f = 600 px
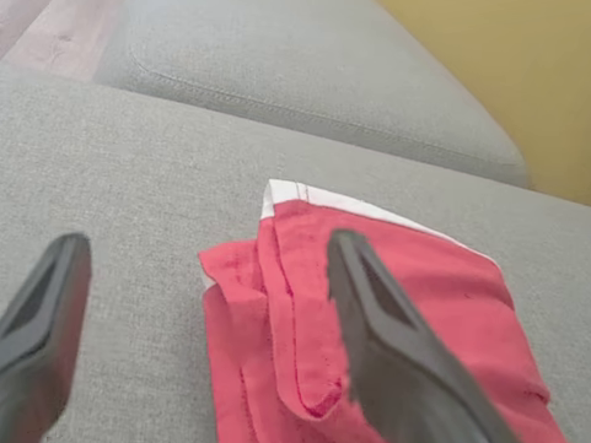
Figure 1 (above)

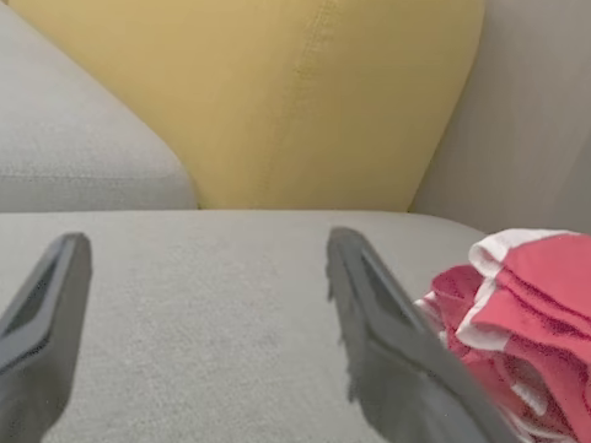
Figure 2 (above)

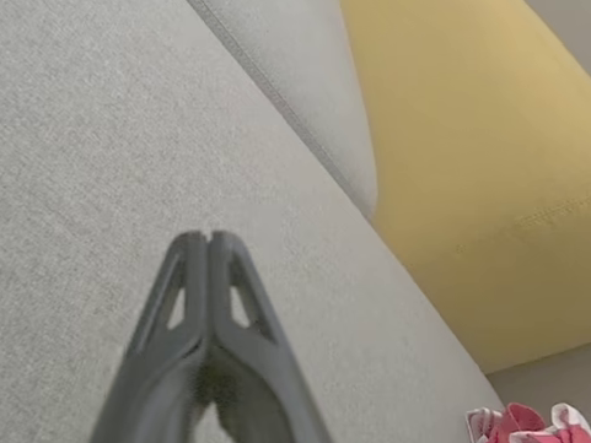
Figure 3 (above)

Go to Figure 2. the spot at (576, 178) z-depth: 804 mm.
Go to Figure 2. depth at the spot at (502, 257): 341 mm.
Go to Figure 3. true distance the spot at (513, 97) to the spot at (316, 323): 754 mm.
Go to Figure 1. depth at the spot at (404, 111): 792 mm.
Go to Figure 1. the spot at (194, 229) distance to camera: 344 mm.
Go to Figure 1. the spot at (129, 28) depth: 772 mm.
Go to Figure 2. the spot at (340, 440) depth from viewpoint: 295 mm.
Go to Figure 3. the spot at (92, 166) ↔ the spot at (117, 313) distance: 68 mm.
